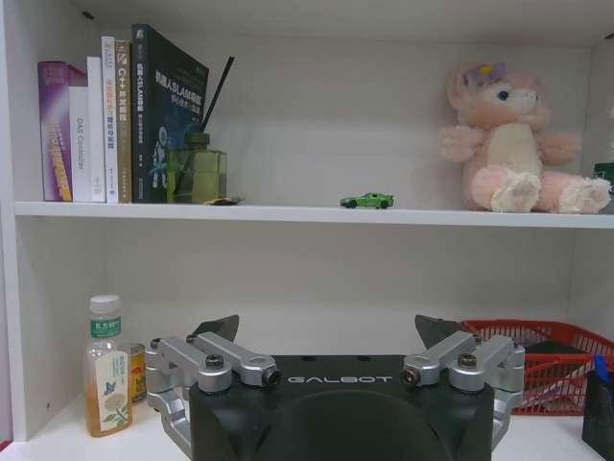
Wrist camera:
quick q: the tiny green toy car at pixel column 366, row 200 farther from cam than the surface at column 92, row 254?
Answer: no
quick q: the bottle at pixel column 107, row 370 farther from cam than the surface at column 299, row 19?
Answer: no
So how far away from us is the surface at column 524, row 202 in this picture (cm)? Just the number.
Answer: 55.8
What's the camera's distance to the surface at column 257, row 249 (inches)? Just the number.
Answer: 30.0
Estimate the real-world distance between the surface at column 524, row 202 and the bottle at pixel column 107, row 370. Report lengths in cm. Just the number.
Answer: 66.2
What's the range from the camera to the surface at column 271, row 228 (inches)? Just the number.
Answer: 29.9
